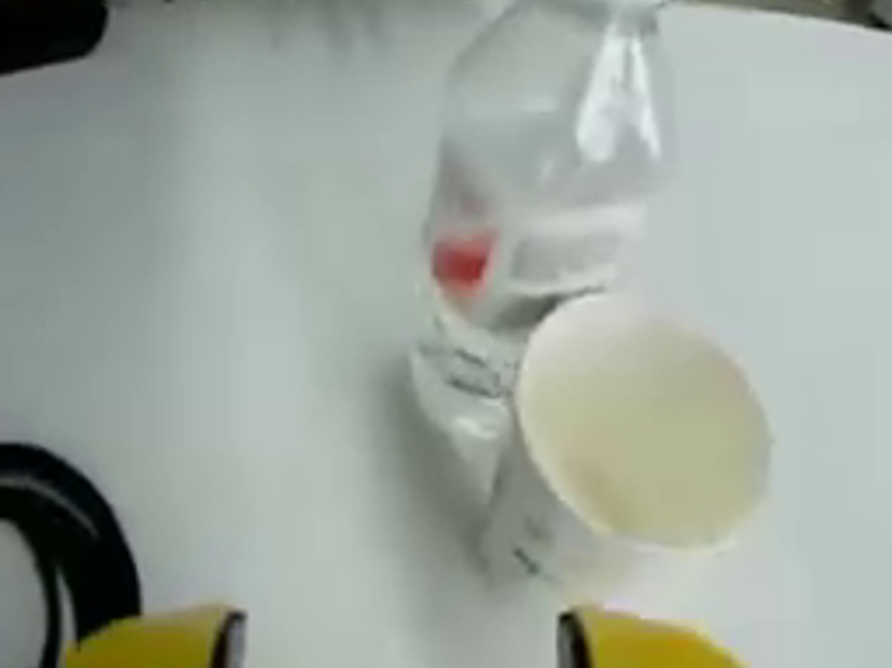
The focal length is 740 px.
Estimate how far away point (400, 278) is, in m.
0.301
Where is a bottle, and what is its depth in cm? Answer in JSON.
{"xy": [550, 159], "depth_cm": 16.3}
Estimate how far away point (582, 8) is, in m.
0.147
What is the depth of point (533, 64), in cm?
15.9
